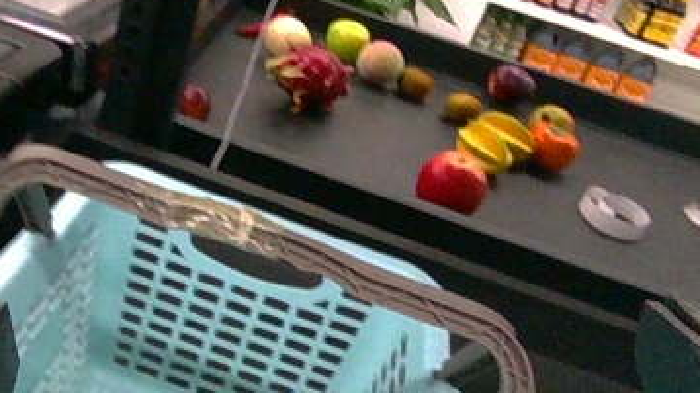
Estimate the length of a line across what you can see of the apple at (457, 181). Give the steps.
True size ≈ 9.2 cm
Edge pixels: (423, 168), (486, 192)
Size in pixels = √((486 − 423)² + (192 − 168)²) = 67 px
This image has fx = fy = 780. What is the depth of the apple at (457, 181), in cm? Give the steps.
Distance from the camera = focal length × true size ÷ size in pixels = 780 × 9.2 ÷ 67 = 107.1 cm
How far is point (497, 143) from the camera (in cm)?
126.5
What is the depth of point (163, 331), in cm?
65.9
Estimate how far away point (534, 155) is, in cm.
134.1
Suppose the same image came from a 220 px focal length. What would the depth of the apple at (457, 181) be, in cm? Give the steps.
Distance from the camera = focal length × true size ÷ size in pixels = 220 × 9.2 ÷ 67 = 30.2 cm
